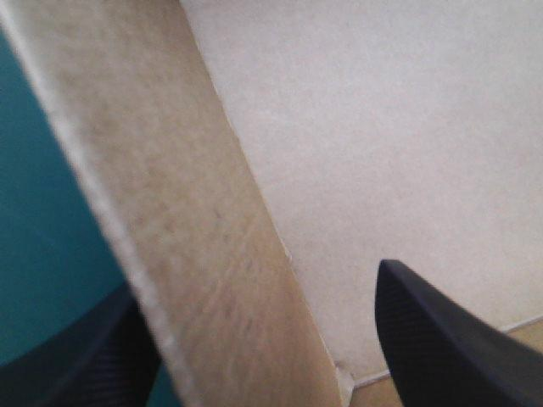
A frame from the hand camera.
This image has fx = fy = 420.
* **fingertip-to-teal-green cover at (42, 213) lateral offset:** 9 centimeters to the left.
* **fingertips to the teal-green cover at (42, 213) along approach axis:** 5 centimeters.
